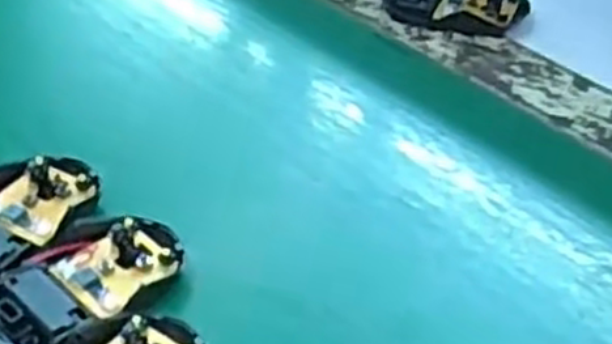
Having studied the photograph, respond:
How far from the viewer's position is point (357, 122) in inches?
21.47

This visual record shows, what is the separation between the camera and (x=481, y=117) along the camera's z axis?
1.783 feet

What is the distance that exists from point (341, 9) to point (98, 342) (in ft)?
1.034

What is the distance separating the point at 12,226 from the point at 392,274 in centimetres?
18.7

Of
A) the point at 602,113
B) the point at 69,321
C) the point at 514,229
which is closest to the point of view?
the point at 69,321

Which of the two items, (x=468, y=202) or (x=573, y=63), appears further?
(x=573, y=63)

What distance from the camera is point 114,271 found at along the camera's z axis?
1.486 feet

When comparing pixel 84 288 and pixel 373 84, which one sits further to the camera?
pixel 373 84

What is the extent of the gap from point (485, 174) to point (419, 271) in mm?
82

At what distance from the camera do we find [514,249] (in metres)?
0.461

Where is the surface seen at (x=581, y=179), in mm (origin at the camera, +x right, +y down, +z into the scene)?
(142, 4, 498)

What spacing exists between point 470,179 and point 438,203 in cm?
2.5

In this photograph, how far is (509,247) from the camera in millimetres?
461

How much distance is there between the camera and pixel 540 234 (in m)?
0.470

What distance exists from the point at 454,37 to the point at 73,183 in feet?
0.829

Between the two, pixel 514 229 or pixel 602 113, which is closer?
pixel 514 229

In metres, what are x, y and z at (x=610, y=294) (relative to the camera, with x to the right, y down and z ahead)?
(0.139, 0.056, 0.436)

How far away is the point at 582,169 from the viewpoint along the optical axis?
1.655ft

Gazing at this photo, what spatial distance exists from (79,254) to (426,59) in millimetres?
249

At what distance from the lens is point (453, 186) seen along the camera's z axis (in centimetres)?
49.6

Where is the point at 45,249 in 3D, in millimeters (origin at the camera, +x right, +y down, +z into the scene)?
(-123, 37, 464)

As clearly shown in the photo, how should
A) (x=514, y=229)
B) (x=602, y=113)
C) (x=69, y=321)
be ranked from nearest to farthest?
1. (x=69, y=321)
2. (x=514, y=229)
3. (x=602, y=113)

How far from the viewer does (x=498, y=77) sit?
0.574 meters
